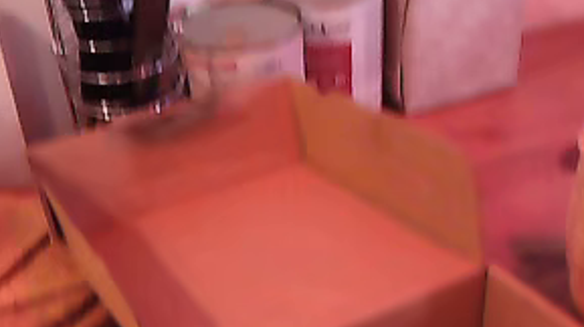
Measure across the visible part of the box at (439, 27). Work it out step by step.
True size ≈ 11.7 cm
Opposite edges: (386, 28), (519, 26)
Size in the image = √((519 − 386)² + (28 − 26)²) = 133 px
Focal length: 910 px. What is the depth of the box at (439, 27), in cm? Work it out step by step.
Depth = focal length × true size / size in the image = 910 × 11.7 / 133 = 80.1 cm
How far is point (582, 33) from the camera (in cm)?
89.8
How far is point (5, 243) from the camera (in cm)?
59.0
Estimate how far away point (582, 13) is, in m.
0.931
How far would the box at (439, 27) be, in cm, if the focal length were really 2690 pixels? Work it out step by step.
Depth = focal length × true size / size in the image = 2690 × 11.7 / 133 = 236.6 cm
